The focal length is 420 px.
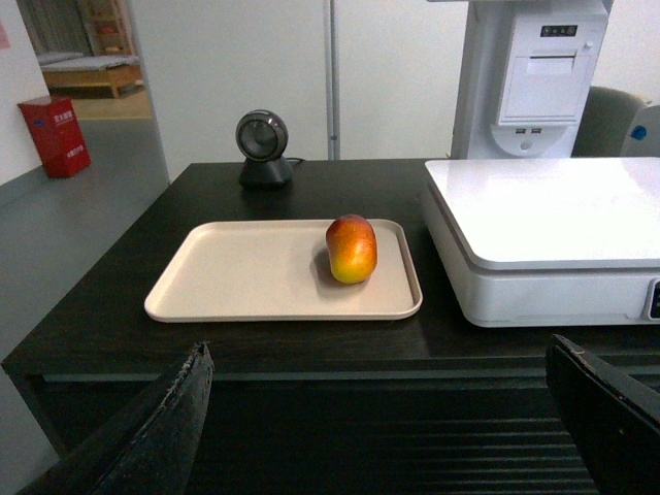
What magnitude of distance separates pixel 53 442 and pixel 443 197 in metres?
0.511

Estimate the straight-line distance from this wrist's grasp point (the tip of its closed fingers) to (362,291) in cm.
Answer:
37.3

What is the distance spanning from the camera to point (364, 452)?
16.62 inches

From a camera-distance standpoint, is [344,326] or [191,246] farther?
[191,246]

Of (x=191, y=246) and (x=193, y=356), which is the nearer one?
(x=193, y=356)

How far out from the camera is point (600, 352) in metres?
0.379

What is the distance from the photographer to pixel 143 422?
0.073m

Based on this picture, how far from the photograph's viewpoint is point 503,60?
0.574 metres

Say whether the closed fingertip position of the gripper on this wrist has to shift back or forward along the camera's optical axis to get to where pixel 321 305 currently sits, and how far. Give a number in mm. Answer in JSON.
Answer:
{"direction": "forward", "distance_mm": 352}

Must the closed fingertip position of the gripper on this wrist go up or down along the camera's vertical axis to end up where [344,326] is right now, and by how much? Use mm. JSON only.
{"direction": "down", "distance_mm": 48}

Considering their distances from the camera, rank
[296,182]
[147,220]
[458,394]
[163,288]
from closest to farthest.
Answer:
[458,394] < [163,288] < [147,220] < [296,182]

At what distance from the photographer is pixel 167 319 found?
431 millimetres

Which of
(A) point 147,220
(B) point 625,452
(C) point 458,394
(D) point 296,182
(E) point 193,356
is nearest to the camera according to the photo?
(B) point 625,452

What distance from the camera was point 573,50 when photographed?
560mm

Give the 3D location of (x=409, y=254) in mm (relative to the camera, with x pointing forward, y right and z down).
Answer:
(515, 87, -4)

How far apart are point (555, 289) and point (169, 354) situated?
0.365 m

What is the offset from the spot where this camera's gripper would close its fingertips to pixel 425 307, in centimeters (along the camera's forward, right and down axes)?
(34.6, 8.3, 3.2)

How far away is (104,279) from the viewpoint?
51.1 centimetres

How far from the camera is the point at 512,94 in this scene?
58.8cm

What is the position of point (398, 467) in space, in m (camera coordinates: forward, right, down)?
(0.433, 0.061, 0.221)

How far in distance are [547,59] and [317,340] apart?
1.621ft

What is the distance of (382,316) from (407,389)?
0.251ft

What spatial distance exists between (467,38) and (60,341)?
680 millimetres

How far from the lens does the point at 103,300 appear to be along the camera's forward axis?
0.474 meters

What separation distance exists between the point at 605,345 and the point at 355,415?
0.799ft

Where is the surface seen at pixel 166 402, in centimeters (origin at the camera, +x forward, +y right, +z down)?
(7.8, -3.3, 2.8)

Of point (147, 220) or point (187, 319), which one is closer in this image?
point (187, 319)
